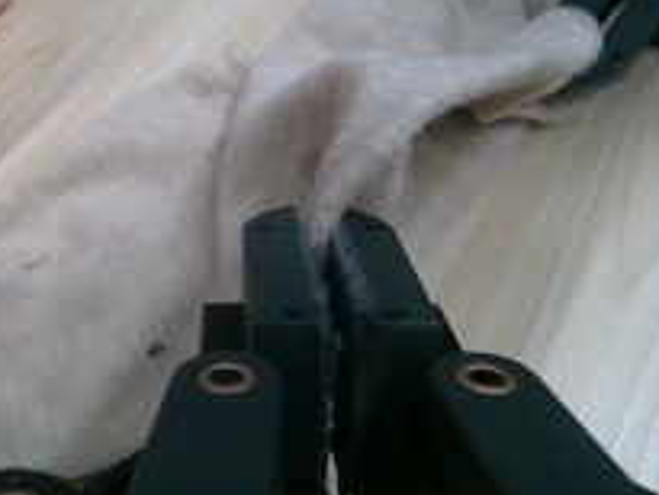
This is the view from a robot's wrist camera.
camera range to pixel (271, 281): 8.9 centimetres
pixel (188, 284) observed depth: 15.9 centimetres
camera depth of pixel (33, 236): 16.2 centimetres
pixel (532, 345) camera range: 16.6 centimetres
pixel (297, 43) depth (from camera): 19.8 centimetres
